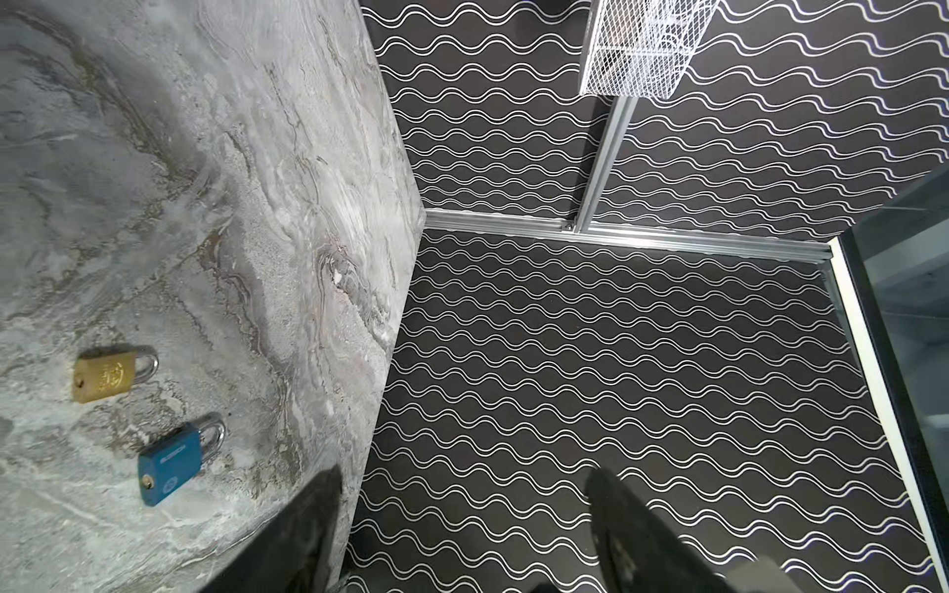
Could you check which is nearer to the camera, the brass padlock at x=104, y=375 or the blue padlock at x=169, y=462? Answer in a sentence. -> When the brass padlock at x=104, y=375 and the blue padlock at x=169, y=462 are compared by distance to the camera, the closer is the brass padlock.
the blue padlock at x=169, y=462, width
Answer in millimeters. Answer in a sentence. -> The physical width of the blue padlock at x=169, y=462 comes out to 36 mm.
